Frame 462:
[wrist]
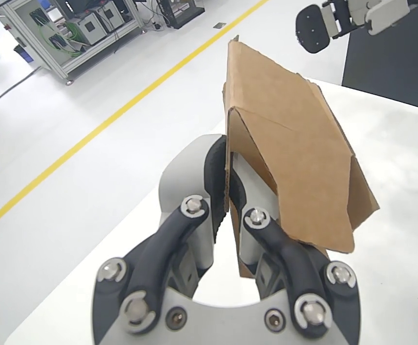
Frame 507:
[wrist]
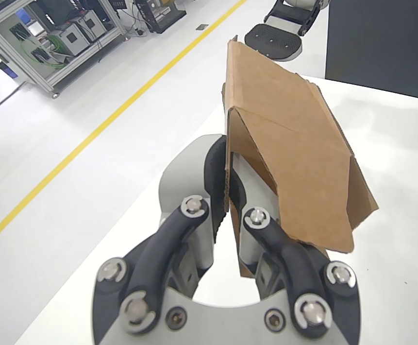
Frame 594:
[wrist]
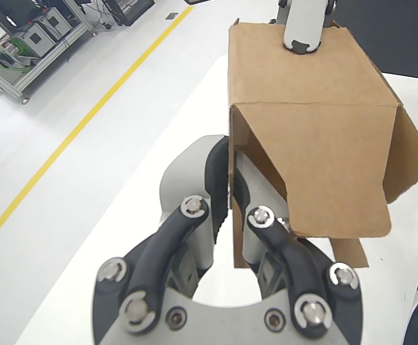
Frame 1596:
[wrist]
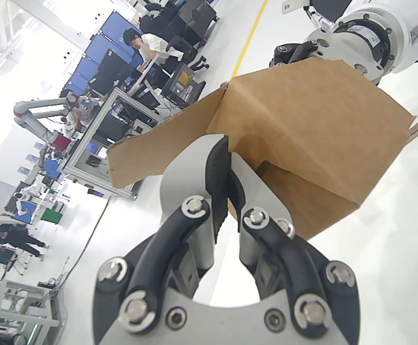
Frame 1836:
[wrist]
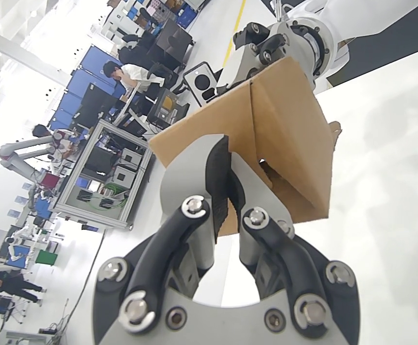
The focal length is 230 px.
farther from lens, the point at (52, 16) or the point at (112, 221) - The point at (52, 16)
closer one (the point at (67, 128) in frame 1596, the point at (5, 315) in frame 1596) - The point at (5, 315) in frame 1596
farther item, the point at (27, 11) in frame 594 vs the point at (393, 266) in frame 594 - The point at (27, 11) in frame 594
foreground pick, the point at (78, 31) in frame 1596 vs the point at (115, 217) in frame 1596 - The point at (115, 217) in frame 1596
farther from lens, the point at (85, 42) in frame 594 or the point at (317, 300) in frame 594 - The point at (85, 42) in frame 594
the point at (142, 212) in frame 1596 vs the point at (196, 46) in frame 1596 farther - The point at (196, 46) in frame 1596
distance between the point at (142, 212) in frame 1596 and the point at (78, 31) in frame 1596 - 644 cm
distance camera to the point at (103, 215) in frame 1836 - 294 cm
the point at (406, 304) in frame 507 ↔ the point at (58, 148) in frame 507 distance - 242 cm
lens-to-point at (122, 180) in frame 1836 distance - 307 cm
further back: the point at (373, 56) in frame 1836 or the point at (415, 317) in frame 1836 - The point at (373, 56) in frame 1836
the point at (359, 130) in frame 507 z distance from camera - 48 cm
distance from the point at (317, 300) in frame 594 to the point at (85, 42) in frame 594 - 347 cm
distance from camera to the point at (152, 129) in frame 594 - 165 cm
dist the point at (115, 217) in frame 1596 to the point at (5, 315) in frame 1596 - 167 cm
